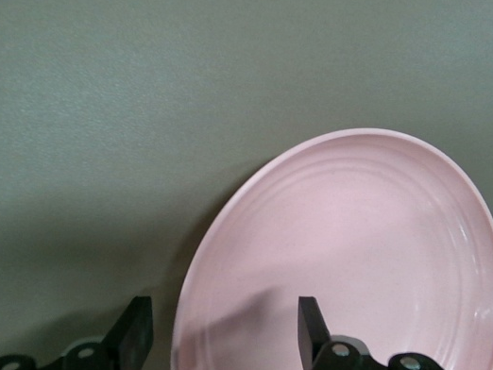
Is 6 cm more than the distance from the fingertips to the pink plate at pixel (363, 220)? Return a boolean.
False
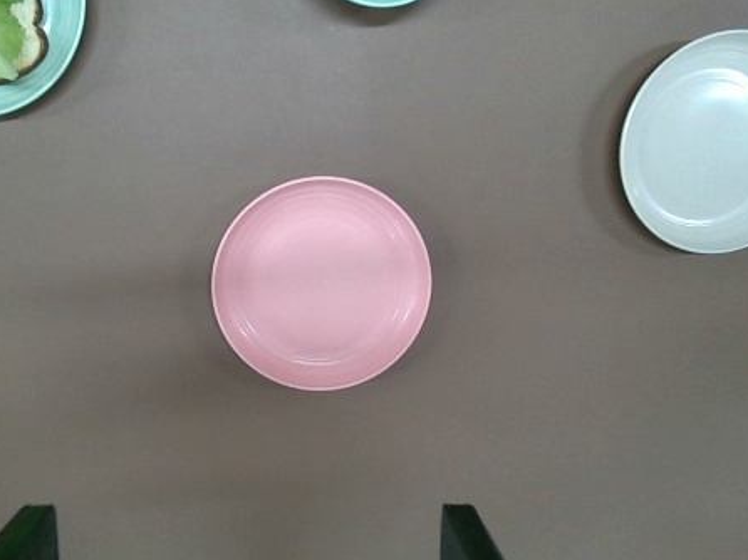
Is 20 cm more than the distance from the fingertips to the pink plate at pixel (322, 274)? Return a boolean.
False
